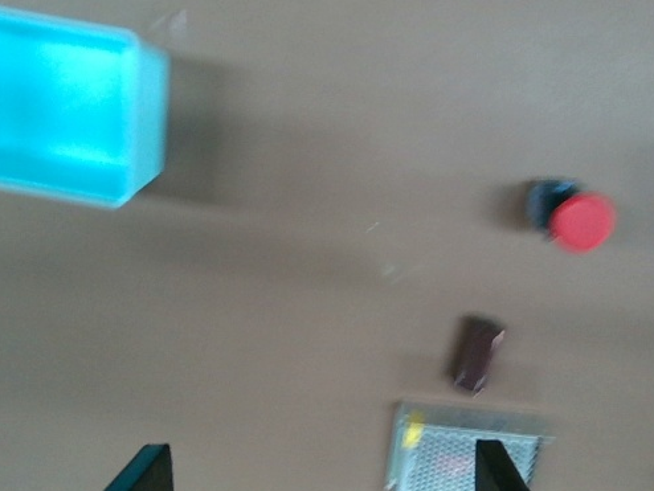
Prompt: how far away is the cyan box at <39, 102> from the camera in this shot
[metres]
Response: 0.412

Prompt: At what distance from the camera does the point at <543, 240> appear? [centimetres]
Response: 41.1

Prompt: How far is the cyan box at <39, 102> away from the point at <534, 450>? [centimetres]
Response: 50.4

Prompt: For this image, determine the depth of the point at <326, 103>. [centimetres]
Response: 39.4

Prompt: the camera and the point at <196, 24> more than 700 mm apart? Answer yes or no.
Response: No.

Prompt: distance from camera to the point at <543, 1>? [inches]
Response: 14.2

